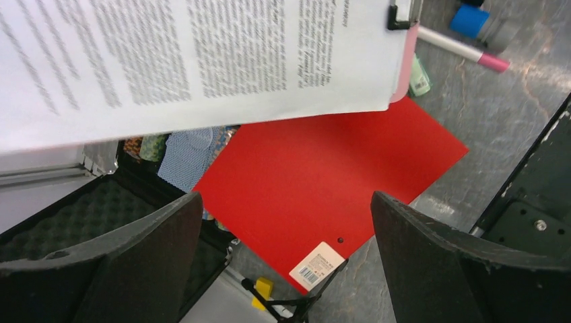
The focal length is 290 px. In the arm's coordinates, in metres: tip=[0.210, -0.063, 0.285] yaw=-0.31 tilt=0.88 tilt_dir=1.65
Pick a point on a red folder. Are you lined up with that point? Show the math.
Red folder: at (290, 182)
Where the gripper would land if lowered straight down: (367, 160)
Gap right in the image: about -0.102 m
Gap up in the image: about -0.032 m
Image right, in the arm's axes = (cos(yaw), sin(yaw)) = (cos(-0.31), sin(-0.31)) = (0.952, -0.305)
Image up, in the arm's axes = (-sin(yaw), cos(yaw)) = (0.305, 0.952)
Move = gap right * image right + gap up * image up = -0.102 * (0.952, -0.305) + (-0.032) * (0.305, 0.952) = (-0.107, 0.001) m
New position = tip + move = (0.210, -0.063) + (-0.107, 0.001) = (0.103, -0.062) m
Length of the move = sqrt((-0.107)^2 + 0.001^2) = 0.107 m
Lined up (within 0.02 m)? 0.107 >= 0.02, so no
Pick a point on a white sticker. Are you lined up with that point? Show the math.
White sticker: at (322, 262)
Where the gripper would land if lowered straight down: (367, 160)
Gap right in the image: about -0.062 m
Gap up in the image: about -0.148 m
Image right, in the arm's axes = (cos(yaw), sin(yaw)) = (cos(-0.31), sin(-0.31)) = (0.952, -0.305)
Image up, in the arm's axes = (-sin(yaw), cos(yaw)) = (0.305, 0.952)
Move = gap right * image right + gap up * image up = -0.062 * (0.952, -0.305) + (-0.148) * (0.305, 0.952) = (-0.104, -0.122) m
New position = tip + move = (0.210, -0.063) + (-0.104, -0.122) = (0.106, -0.185) m
Length of the move = sqrt((-0.104)^2 + (-0.122)^2) = 0.160 m
Lined up (within 0.02 m)? 0.160 >= 0.02, so no
